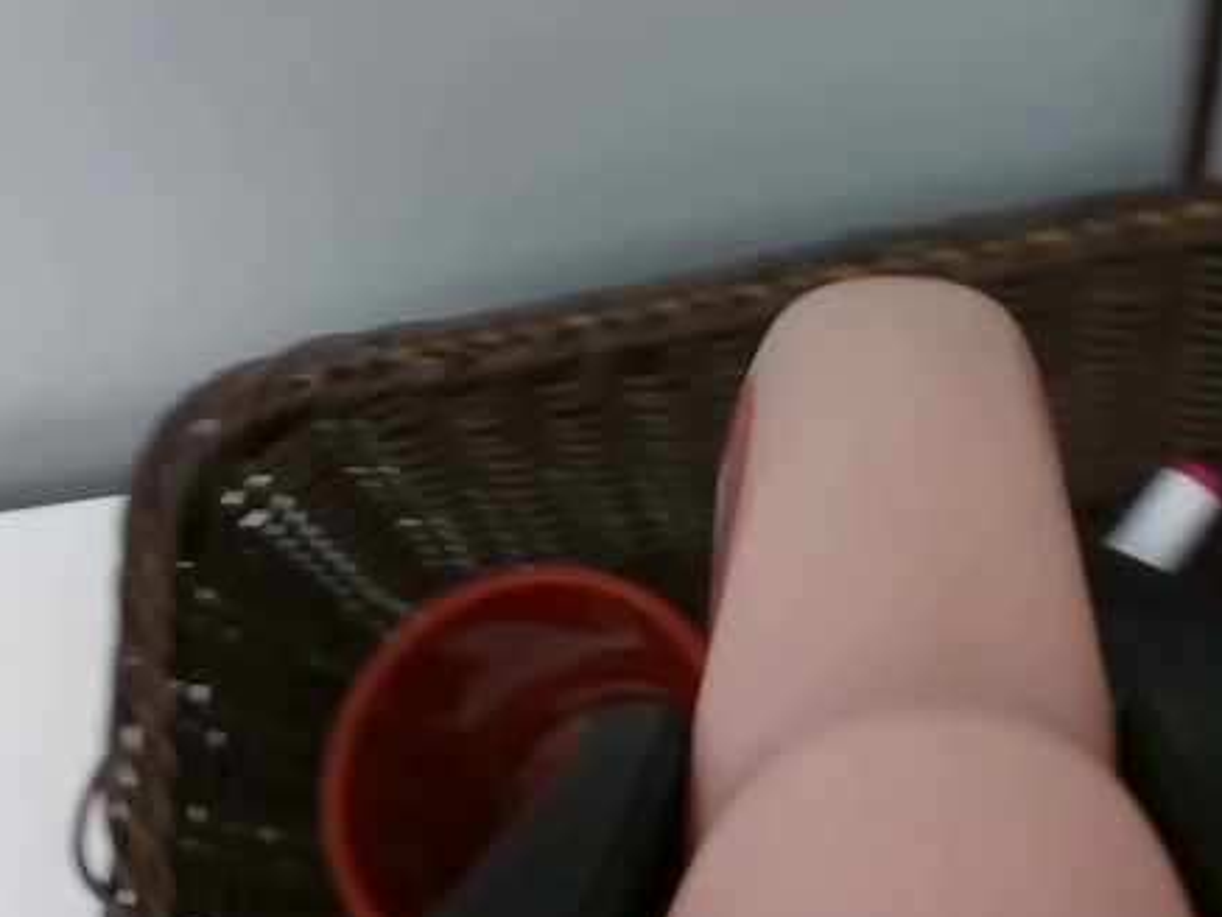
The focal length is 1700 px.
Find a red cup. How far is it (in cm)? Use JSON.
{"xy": [499, 733], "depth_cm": 40.7}
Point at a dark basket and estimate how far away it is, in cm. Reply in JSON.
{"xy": [208, 501], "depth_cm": 39.6}
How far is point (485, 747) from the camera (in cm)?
40.5
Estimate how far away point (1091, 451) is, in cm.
44.7
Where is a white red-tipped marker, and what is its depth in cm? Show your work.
Position in the image: (1170, 513)
Edge pixels: (1141, 492), (1200, 540)
Apparent size = √((1200 − 1141)² + (540 − 492)²) = 76 px
Physical size ≈ 2.0 cm
Distance from the camera = focal length × physical size ÷ apparent size = 1700 × 2.0 ÷ 76 = 44.7 cm
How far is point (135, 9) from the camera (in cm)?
35.6
